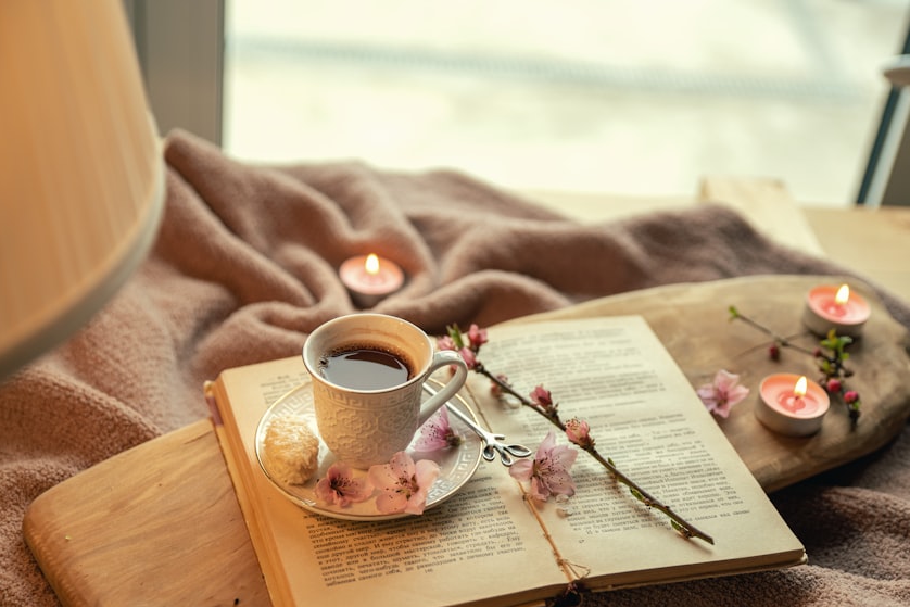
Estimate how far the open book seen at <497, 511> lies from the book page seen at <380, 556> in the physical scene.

62 mm

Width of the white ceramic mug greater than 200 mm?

No

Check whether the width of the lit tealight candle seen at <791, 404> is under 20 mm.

No

